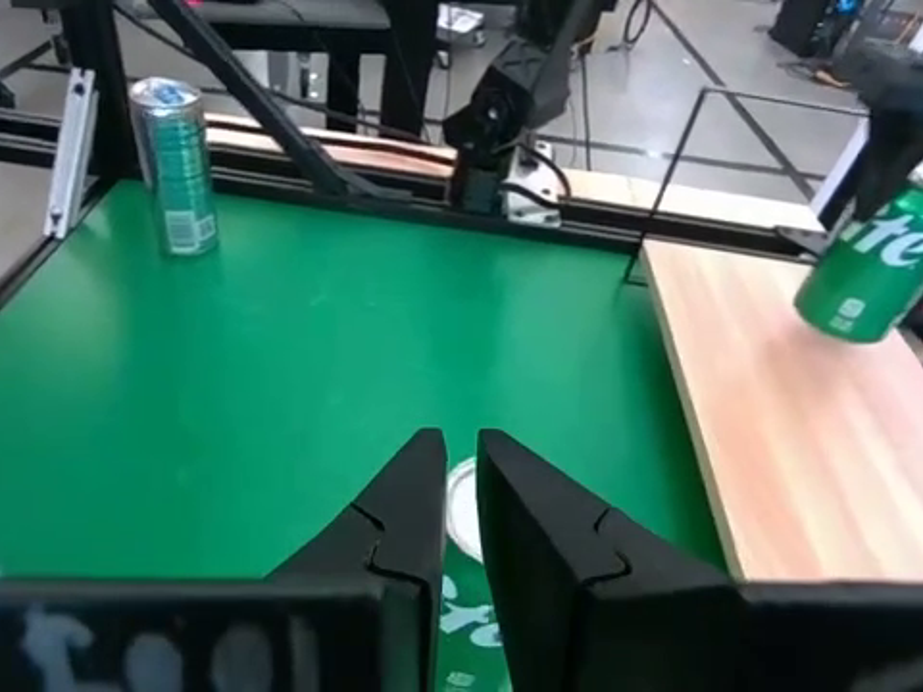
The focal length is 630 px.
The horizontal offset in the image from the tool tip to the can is 30.6 cm to the right.
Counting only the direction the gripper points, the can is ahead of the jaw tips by 30.5 cm.
